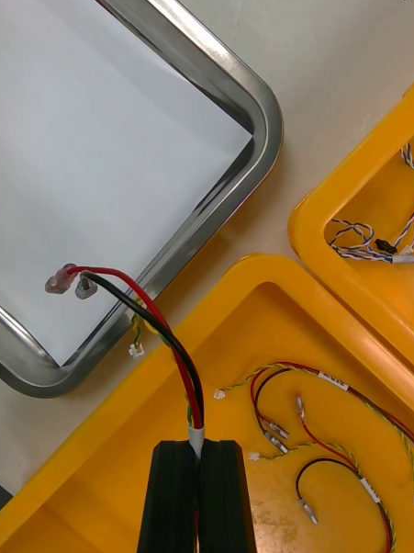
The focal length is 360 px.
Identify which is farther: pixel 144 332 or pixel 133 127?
pixel 144 332

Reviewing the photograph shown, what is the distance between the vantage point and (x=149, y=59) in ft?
0.765

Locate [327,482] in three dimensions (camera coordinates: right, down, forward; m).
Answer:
(0.092, 0.158, 0.278)

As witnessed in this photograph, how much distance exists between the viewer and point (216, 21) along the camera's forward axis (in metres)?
0.229

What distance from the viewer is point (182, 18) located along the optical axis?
20.0 cm

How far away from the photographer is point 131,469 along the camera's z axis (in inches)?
11.34

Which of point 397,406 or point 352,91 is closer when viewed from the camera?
point 352,91

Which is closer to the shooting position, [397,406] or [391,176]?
[391,176]

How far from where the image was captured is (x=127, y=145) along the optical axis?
0.243 metres

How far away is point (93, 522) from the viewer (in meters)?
0.299

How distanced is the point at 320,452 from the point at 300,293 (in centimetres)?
15.5

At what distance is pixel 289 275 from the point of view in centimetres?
18.7

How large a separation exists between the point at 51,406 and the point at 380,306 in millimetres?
252

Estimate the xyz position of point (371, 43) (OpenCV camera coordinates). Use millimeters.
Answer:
(103, -146, 226)

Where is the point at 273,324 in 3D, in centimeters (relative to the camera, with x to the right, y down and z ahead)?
(4.7, 3.4, 26.0)

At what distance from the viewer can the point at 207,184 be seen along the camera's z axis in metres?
0.245

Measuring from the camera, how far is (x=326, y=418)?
0.269 m

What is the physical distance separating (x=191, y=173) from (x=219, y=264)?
0.066m

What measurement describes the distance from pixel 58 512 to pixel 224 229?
273 millimetres

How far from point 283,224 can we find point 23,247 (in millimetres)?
187

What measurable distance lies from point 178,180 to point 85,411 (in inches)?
7.58
